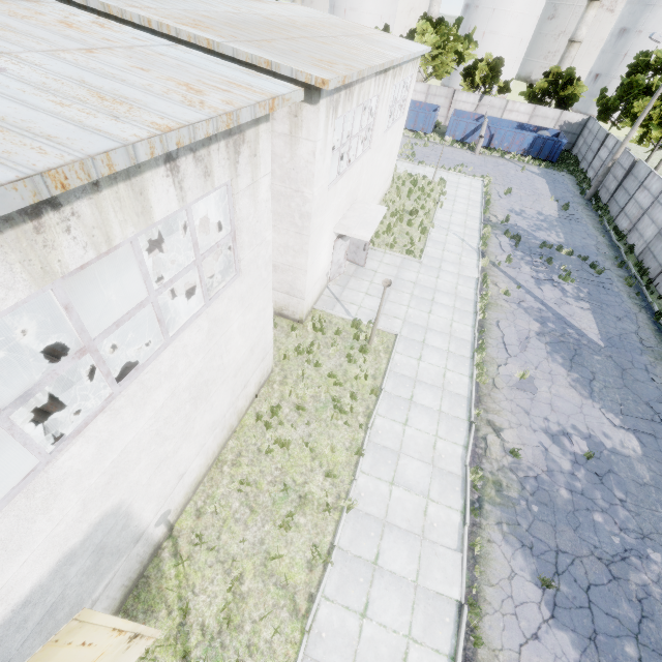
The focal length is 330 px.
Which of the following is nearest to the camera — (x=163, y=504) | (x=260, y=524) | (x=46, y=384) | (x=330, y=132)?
(x=46, y=384)

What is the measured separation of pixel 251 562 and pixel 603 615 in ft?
27.1

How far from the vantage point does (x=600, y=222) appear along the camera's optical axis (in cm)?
2473

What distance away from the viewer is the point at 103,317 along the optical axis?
1233 centimetres

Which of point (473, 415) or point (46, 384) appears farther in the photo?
point (473, 415)

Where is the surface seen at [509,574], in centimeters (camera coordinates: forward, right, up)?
(807, 435, -594)

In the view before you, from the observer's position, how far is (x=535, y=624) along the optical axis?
24.4 feet

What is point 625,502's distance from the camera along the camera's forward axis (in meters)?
9.70

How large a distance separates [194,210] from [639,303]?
21.6m

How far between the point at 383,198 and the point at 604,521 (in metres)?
20.3

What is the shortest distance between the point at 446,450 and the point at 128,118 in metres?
10.6

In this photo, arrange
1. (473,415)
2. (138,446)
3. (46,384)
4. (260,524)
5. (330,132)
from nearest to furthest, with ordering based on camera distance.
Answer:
(46,384), (138,446), (260,524), (330,132), (473,415)

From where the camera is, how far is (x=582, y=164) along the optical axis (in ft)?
113

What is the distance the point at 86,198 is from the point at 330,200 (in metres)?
9.08

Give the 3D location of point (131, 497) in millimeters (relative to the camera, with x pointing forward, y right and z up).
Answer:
(5922, -3562, -2970)

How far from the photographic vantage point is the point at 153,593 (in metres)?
7.08

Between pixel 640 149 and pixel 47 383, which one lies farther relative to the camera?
pixel 640 149

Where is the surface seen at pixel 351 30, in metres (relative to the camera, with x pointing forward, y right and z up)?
(15.91, 0.97, 14.45)

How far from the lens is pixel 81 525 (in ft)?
16.1

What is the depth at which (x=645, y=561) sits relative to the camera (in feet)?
28.3

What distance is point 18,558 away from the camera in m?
4.05

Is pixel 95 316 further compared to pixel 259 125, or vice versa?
pixel 95 316

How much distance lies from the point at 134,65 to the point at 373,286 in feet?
39.6
